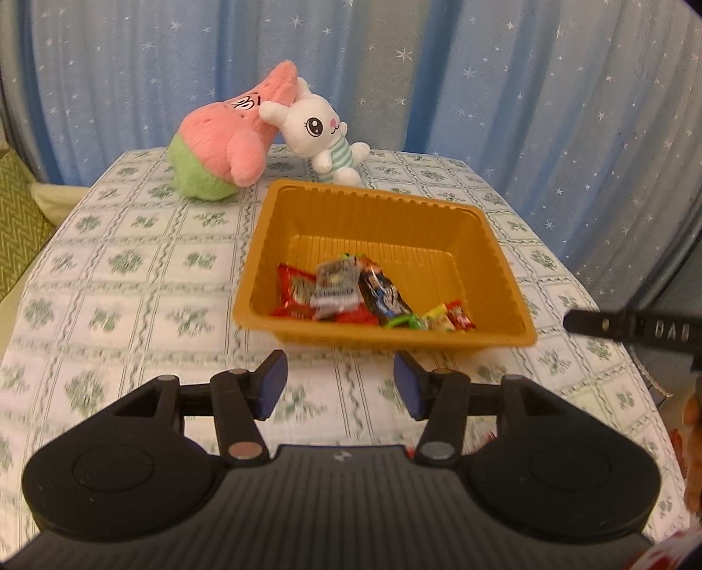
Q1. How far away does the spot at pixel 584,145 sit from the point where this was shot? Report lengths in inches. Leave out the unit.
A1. 25.5

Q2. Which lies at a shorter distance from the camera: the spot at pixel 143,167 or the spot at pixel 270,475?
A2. spot at pixel 270,475

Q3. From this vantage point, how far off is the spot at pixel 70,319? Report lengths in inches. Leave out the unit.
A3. 10.4

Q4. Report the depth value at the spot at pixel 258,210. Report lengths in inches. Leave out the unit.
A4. 17.5

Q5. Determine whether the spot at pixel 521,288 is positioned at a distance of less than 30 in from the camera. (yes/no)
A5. yes

